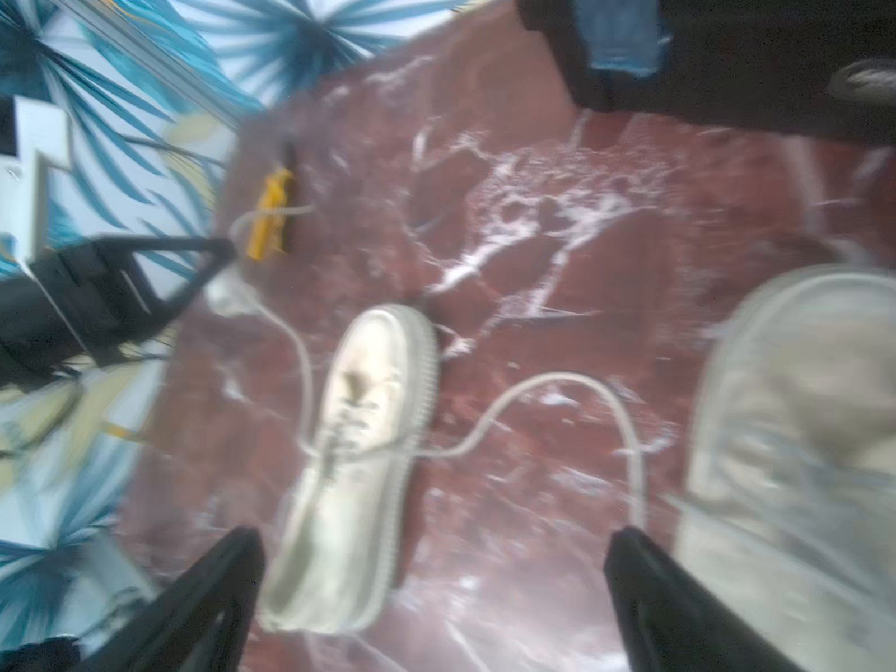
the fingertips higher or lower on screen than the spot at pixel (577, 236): Lower
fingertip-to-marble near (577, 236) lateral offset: Right by 11 cm
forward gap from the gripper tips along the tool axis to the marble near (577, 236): 24 cm
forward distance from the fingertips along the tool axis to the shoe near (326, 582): 10 cm
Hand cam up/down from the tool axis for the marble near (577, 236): Up
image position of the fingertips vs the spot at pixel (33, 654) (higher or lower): Higher
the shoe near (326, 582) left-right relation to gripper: Left
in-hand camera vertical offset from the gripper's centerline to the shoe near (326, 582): Down by 18 cm
